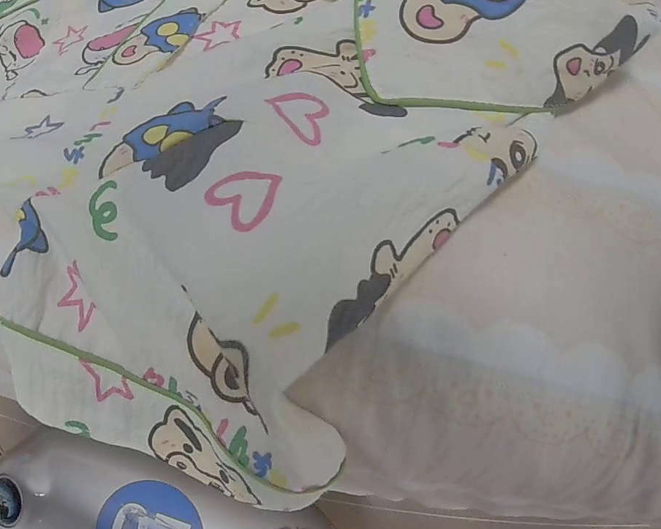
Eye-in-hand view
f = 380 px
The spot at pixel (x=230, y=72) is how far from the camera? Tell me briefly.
The spot at pixel (x=230, y=72) sits 15.3 cm from the camera.
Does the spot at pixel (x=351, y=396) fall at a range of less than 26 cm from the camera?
Yes
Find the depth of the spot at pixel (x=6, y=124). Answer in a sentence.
From the lens, the spot at pixel (x=6, y=124) is about 16.2 cm away.
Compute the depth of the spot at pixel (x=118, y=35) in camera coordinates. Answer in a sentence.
The spot at pixel (x=118, y=35) lies at roughly 17.2 cm from the camera.
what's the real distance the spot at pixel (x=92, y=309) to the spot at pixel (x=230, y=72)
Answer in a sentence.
A string stretched from the spot at pixel (x=92, y=309) to the spot at pixel (x=230, y=72) would measure 11.2 cm.
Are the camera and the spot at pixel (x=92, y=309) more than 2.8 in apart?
Yes
